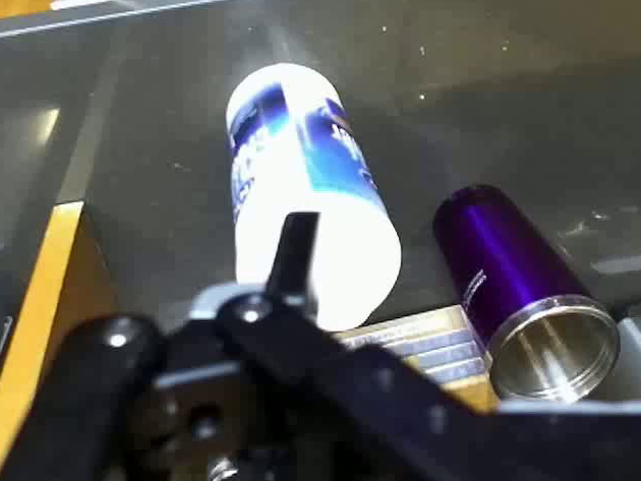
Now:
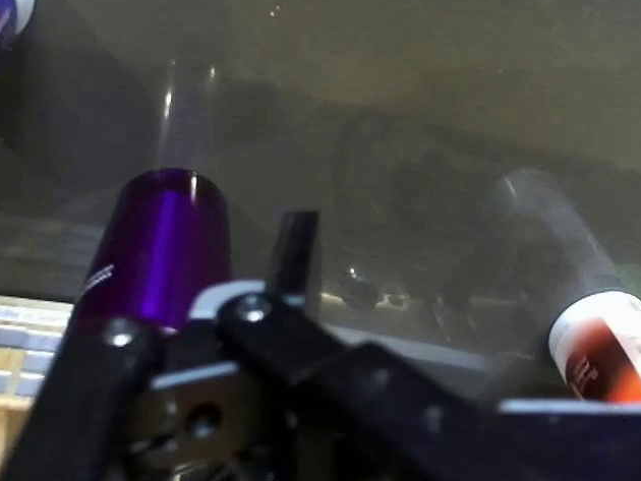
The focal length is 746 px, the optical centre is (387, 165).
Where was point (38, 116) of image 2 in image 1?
hidden
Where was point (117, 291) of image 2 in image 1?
[494, 284]
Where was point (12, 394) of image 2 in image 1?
hidden
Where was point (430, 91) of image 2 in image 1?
[634, 53]
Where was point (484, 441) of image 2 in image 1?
on the gripper
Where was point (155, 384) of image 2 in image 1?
on the gripper
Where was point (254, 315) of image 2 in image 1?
on the gripper
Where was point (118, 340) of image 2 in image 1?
on the gripper
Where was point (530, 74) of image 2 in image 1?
out of view
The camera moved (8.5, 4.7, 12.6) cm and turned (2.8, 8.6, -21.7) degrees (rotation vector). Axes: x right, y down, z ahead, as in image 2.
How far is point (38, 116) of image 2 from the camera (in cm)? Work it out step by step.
In image 1: hidden, so can't triangulate
Depth ≈ 41.5 cm
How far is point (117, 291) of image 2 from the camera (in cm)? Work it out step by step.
In image 1: (494, 284)
Lens distortion: small
With the camera's turn undone = (494, 284) rotated by (-2.8, -8.6, 21.7) degrees = (326, 331)
Parallax in x = 326 - 117 = 209 px
Pixels from centre = 326 - 387 = -61 px
Depth = (focal length * move right - pixels from centre * move ahead) / parallax = (746 * 8.5 - (-61) * 12.6) / 209 = (6341 - (-768.6)) / 209 = 7109.6 / 209 = 34.0 cm
